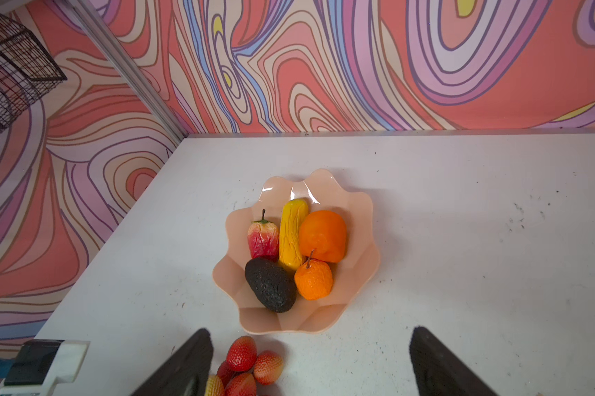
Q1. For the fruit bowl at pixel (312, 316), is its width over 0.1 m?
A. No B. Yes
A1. B. Yes

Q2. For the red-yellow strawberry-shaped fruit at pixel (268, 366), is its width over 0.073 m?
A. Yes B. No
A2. B. No

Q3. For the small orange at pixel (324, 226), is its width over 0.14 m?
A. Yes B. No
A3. B. No

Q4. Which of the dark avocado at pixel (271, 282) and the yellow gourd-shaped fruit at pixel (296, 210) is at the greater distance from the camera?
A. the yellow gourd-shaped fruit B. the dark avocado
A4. A. the yellow gourd-shaped fruit

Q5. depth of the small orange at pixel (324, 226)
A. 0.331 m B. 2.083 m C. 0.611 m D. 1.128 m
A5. A. 0.331 m

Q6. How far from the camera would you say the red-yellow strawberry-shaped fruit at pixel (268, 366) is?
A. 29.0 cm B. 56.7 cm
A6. A. 29.0 cm

